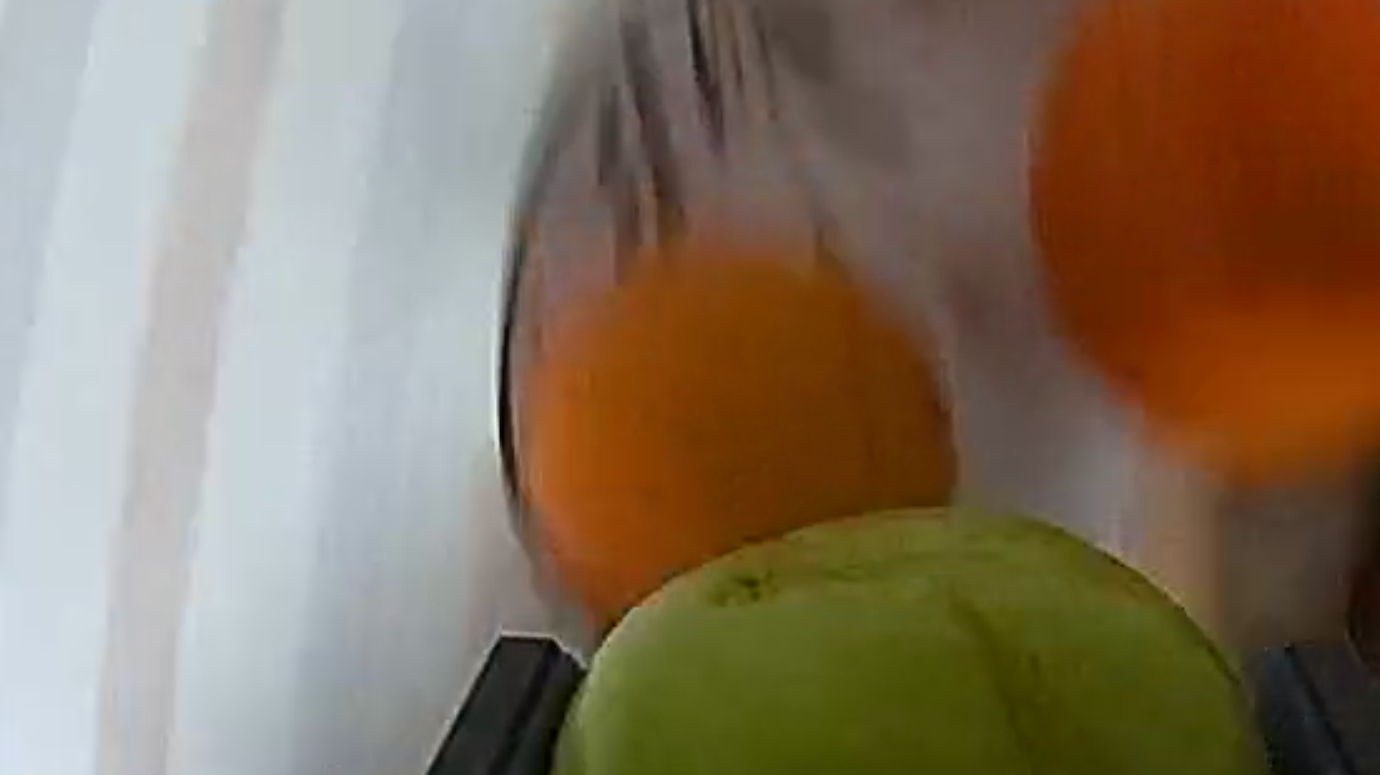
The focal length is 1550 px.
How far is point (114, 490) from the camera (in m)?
0.232
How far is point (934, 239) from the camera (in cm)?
27.0
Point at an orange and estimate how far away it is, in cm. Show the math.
Pixel: (728, 400)
Edge pixels: (517, 477), (915, 337)
Span in pixels = √((915 - 517)² + (477 - 337)²) = 422 px
True span ≈ 5.9 cm
Depth = focal length · true span / span in pixels = 1550 · 5.9 / 422 = 21.7 cm
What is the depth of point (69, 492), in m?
0.230
